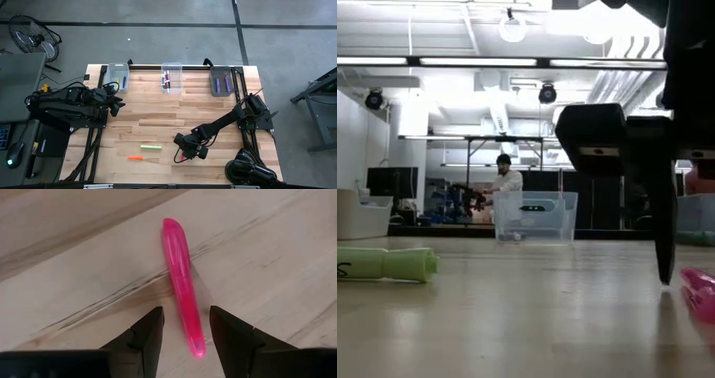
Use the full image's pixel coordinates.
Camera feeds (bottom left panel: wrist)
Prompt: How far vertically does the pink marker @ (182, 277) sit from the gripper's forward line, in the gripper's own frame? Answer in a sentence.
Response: The pink marker @ (182, 277) is 2.3 cm up.

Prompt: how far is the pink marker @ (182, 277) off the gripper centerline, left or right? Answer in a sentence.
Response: It comes to 0.5 cm left.

